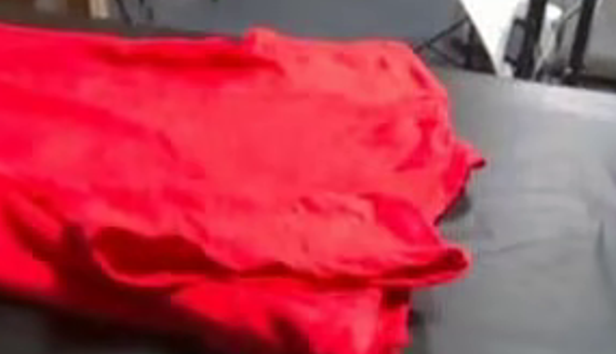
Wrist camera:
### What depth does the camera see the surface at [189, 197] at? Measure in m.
0.314 m.

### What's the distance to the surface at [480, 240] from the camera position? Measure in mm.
340 mm.

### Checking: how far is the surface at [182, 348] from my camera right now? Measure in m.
0.253 m.

